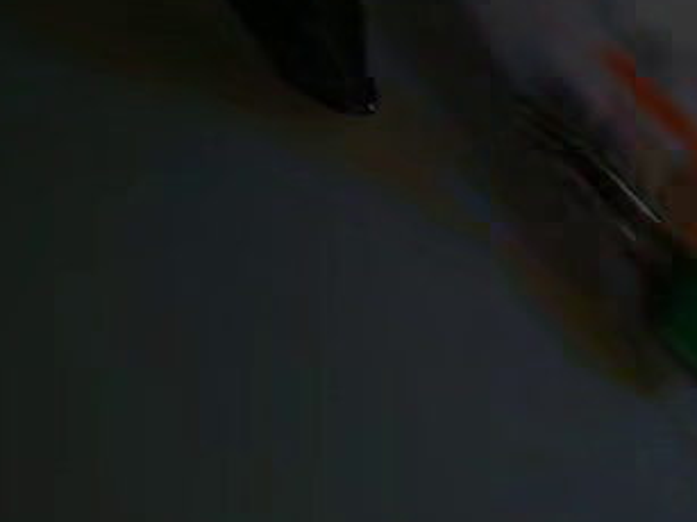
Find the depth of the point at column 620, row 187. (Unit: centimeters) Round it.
11 centimeters

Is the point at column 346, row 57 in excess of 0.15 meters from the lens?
no

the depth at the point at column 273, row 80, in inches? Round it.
4 inches

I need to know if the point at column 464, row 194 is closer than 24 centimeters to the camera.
yes

